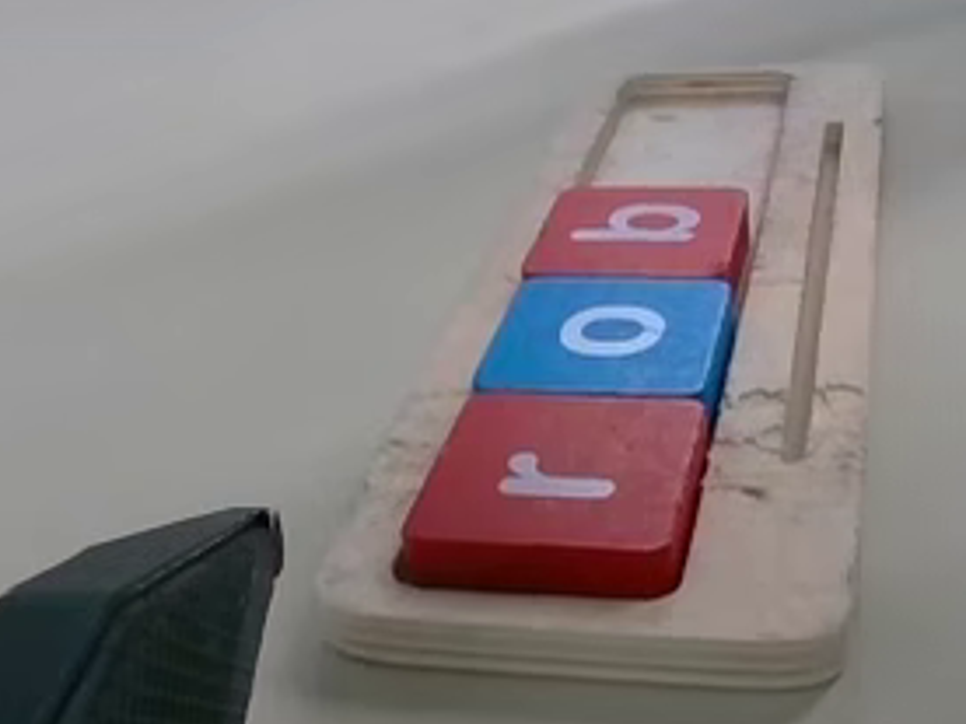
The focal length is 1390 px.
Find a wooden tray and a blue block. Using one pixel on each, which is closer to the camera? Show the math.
Wooden tray: pixel (761, 610), depth ≈ 14.2 cm
Blue block: pixel (572, 334), depth ≈ 17.6 cm
Depths: 14.2 < 17.6
Closer to the camera: wooden tray
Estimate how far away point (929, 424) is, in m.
0.18
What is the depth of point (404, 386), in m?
0.20
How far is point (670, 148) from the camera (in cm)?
23.9
